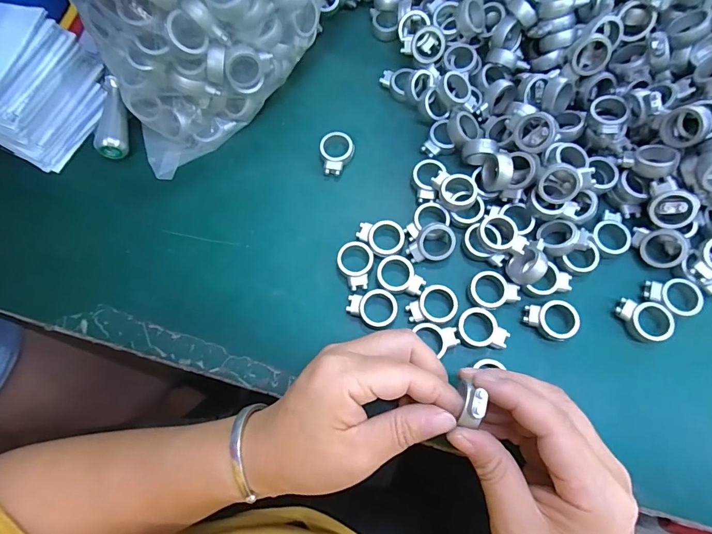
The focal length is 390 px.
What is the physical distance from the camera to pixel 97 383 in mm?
440

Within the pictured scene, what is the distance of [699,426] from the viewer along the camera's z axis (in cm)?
24.7

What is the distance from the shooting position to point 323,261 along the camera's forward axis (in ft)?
0.930

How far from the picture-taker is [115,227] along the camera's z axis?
0.296 meters

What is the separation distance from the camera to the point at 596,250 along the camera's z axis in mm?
268

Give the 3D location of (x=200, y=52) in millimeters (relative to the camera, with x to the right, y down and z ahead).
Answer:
(-98, -135, 245)

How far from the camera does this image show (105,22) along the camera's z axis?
24.4cm

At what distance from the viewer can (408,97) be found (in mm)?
304

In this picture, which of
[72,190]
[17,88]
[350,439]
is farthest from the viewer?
[72,190]

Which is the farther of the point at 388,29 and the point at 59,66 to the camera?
the point at 388,29

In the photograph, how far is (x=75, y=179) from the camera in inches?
12.08

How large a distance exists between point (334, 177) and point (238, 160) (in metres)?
0.079

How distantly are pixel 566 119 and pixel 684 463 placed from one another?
0.243 m

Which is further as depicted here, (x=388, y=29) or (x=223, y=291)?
(x=388, y=29)

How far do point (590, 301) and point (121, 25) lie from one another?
35.0 centimetres

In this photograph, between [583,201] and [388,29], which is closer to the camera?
[583,201]

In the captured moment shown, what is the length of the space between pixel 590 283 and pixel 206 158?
302mm

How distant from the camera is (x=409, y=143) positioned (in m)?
0.307

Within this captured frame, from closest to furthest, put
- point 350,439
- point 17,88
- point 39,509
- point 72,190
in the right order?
point 350,439, point 39,509, point 17,88, point 72,190

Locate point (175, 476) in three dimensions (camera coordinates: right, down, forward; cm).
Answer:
(-9.9, 11.5, 21.3)

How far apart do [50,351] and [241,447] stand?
11.38 inches

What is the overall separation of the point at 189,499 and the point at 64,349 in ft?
0.902

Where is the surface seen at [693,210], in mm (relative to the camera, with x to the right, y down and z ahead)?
(220, -37, 254)
